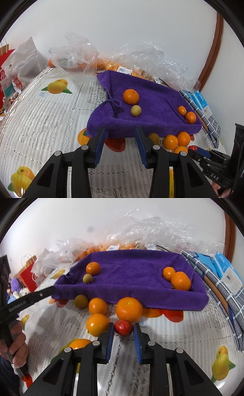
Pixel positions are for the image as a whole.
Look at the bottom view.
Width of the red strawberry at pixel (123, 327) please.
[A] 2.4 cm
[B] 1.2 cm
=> [A] 2.4 cm
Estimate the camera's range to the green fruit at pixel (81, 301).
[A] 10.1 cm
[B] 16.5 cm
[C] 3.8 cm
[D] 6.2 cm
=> [B] 16.5 cm
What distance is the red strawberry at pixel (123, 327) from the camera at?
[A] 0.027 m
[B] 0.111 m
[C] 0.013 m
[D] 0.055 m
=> [B] 0.111 m
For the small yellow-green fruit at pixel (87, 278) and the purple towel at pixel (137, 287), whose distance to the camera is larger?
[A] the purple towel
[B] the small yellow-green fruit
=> [B] the small yellow-green fruit
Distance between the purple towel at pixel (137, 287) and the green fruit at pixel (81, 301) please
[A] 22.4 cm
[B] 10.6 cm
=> [B] 10.6 cm
